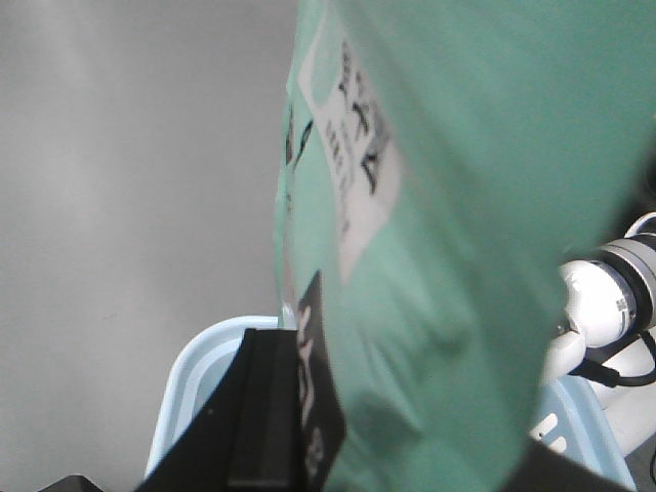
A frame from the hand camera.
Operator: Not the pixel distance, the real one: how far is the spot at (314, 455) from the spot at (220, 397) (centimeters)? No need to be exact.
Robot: 2 centimeters
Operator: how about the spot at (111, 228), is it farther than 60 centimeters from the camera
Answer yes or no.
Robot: yes
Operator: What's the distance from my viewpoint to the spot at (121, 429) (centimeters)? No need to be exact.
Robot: 106 centimeters
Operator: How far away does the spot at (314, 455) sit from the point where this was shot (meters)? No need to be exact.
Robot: 0.08 meters
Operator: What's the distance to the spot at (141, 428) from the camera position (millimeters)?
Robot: 1071 millimeters
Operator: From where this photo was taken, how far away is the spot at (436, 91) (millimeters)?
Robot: 94 millimeters
